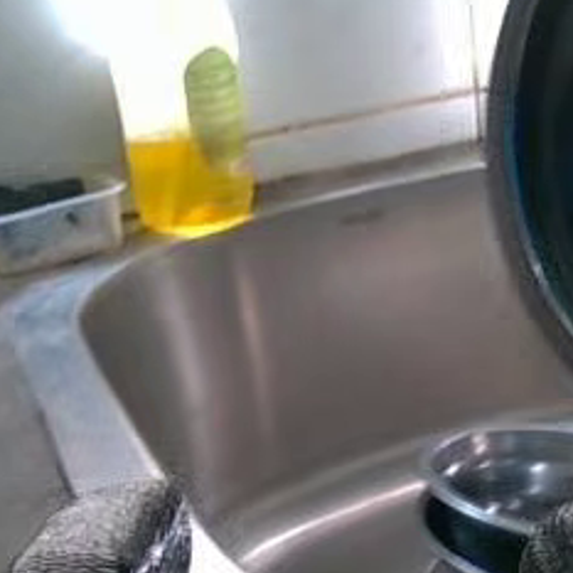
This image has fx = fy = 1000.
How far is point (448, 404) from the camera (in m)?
0.664
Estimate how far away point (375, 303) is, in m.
0.634
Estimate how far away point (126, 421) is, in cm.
33.6
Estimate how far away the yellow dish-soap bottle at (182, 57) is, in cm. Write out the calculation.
True size: about 6.8 cm
Endpoints: (114, 66), (234, 52)
Size in pixels = sqrt((234 - 114)^2 + (66 - 52)^2) = 121 px
Distance = focal length * true size / size in pixels = 1000 * 6.8 / 121 = 56.2 cm
